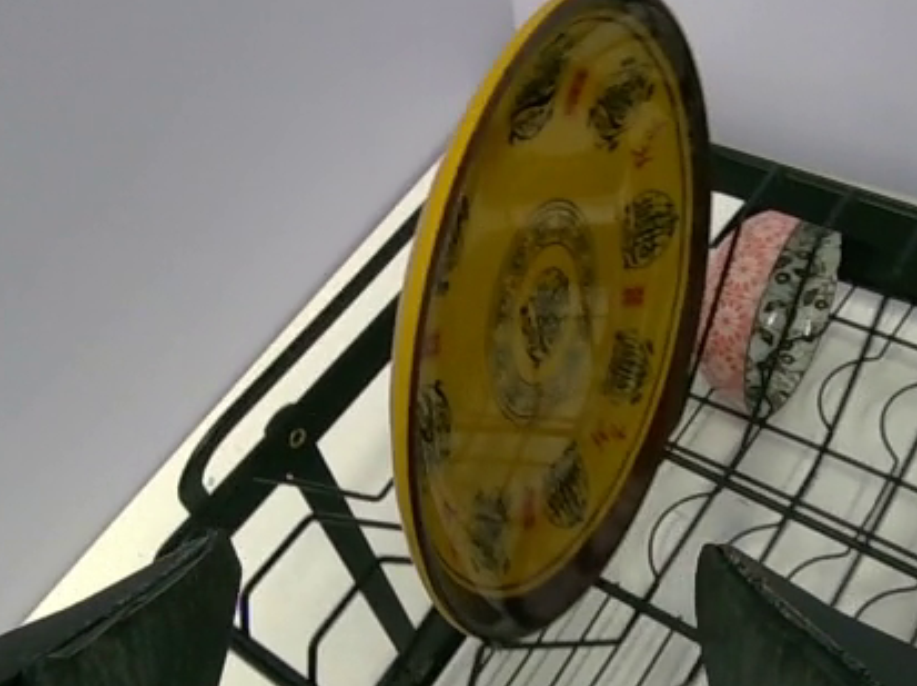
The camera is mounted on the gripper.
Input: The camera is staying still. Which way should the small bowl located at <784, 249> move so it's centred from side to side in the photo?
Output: left
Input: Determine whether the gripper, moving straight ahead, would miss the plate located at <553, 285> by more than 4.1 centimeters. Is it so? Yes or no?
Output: no
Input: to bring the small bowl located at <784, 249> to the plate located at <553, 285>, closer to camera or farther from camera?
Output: closer
